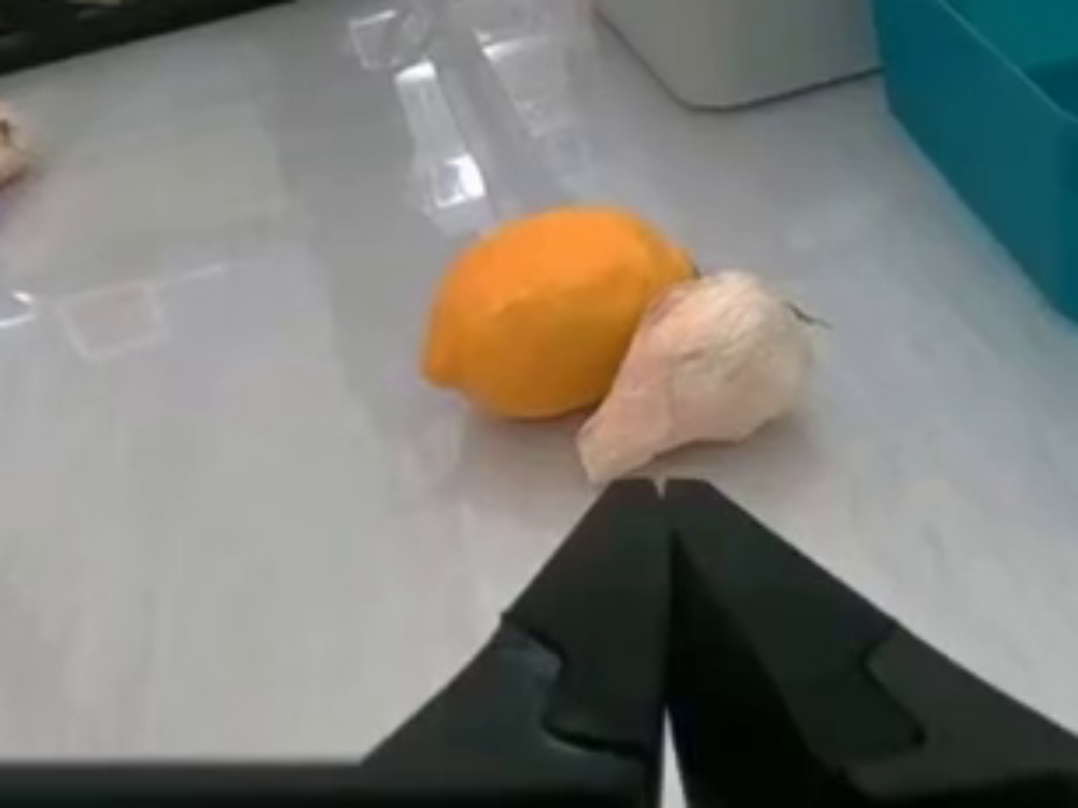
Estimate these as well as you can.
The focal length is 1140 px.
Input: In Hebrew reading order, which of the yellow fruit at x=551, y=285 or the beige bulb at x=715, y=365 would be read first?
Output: The beige bulb.
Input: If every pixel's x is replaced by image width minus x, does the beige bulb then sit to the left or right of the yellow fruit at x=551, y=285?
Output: Left.
